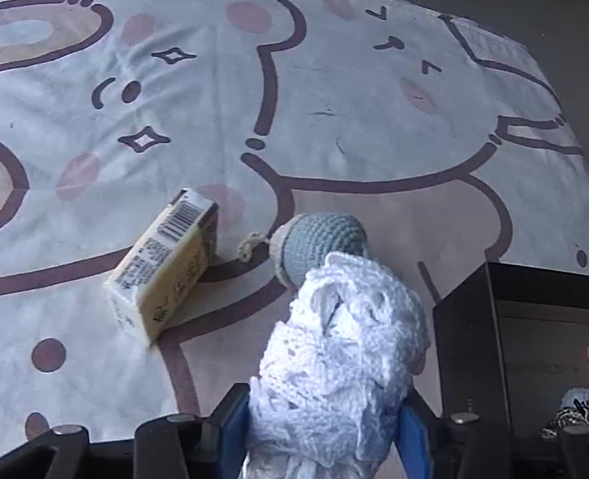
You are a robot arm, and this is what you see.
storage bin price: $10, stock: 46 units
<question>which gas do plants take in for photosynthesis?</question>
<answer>Plants take in carbon dioxide.</answer>
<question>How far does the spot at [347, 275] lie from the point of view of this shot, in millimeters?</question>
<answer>about 136 millimeters</answer>
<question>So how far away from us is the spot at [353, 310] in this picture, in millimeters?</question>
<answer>about 130 millimeters</answer>
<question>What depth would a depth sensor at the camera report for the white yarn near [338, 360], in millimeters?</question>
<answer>about 123 millimeters</answer>
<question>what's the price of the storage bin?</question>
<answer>The storage bin costs $10.</answer>
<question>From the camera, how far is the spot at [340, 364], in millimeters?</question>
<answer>about 123 millimeters</answer>
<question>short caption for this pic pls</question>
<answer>Gripper holding white knitted fabric</answer>
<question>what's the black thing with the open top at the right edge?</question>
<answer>It's a black open box.</answer>
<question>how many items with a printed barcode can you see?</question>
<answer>There is one item with a visible barcode.</answer>
